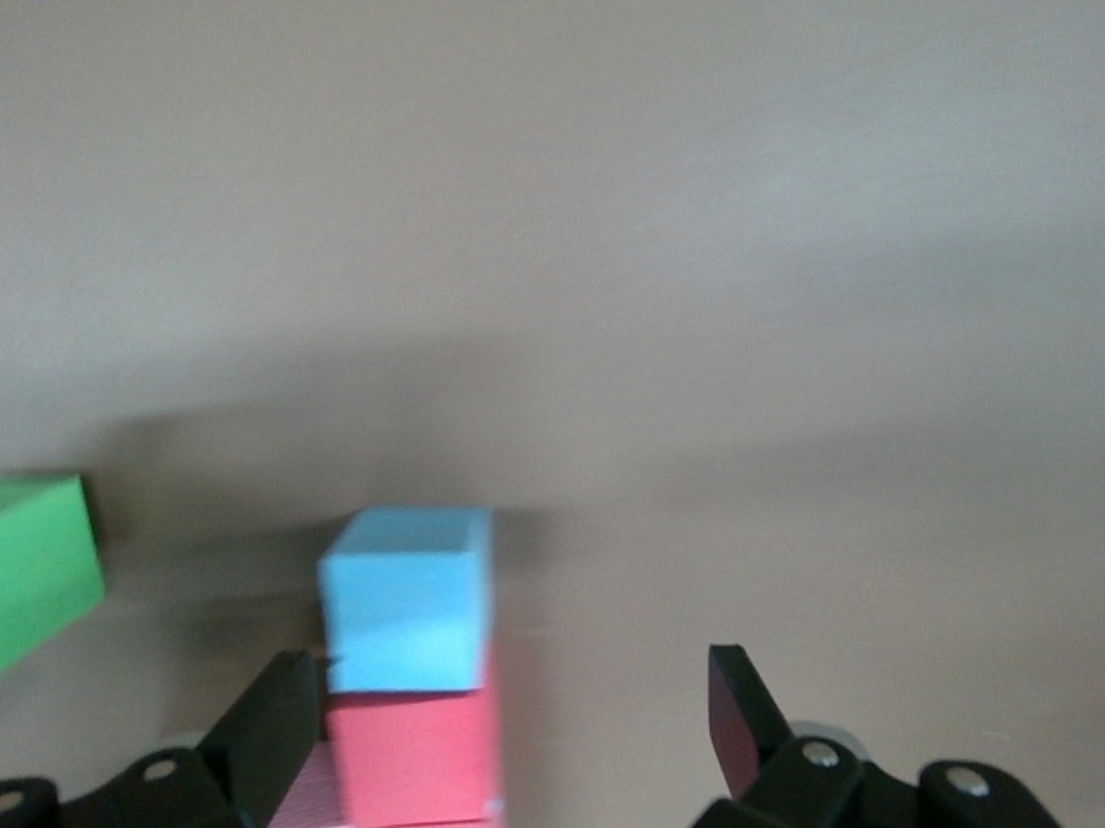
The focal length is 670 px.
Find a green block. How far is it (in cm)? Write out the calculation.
Location: (44, 563)
Opposite edges: (52, 473), (52, 635)
Size in pixels = 635 - 473 = 162 px
Actual size: about 7.4 cm
Distance = focal length * actual size / size in pixels = 670 * 7.4 / 162 = 30.6 cm
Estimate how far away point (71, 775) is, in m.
0.350
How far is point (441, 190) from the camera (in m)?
0.297
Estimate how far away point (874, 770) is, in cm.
10.8
